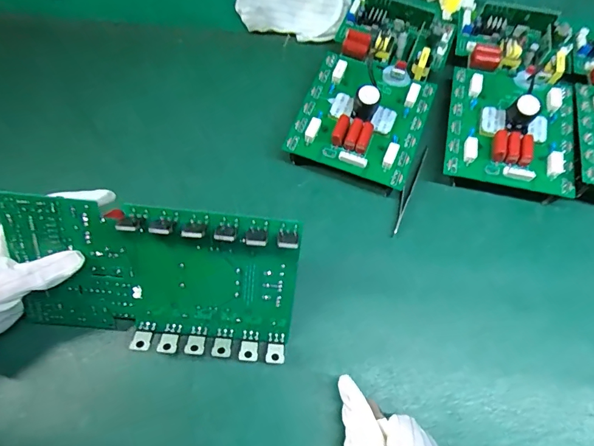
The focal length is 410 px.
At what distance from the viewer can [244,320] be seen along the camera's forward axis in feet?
1.185

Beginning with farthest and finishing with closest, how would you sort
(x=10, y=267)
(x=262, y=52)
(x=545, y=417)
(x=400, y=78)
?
(x=262, y=52)
(x=400, y=78)
(x=545, y=417)
(x=10, y=267)

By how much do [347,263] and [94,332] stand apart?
24.5 cm

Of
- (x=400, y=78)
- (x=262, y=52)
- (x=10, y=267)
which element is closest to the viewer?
(x=10, y=267)

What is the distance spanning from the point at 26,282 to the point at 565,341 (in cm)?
45.7

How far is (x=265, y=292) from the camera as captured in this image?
347mm

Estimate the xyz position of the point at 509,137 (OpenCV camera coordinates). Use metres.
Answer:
(0.208, -0.084, 0.406)

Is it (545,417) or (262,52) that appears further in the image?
(262,52)

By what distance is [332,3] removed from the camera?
49.3cm

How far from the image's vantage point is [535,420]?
1.155 feet

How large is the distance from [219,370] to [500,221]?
0.305 metres

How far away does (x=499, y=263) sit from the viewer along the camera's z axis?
0.398 m

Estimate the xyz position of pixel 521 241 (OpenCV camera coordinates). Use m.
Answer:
(0.221, 0.018, 0.406)

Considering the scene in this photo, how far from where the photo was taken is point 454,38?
1.554 feet

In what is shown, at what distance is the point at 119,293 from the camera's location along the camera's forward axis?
0.349 meters

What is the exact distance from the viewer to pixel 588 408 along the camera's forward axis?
0.357 m

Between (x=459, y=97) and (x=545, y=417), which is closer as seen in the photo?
(x=545, y=417)

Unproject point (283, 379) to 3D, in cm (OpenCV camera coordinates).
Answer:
(-1.2, 13.8, 36.1)

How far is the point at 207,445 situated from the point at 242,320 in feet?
0.339

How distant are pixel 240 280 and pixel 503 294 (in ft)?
0.807

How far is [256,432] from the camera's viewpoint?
34.3cm

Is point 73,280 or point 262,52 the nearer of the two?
point 73,280

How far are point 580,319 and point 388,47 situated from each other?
33.1 centimetres
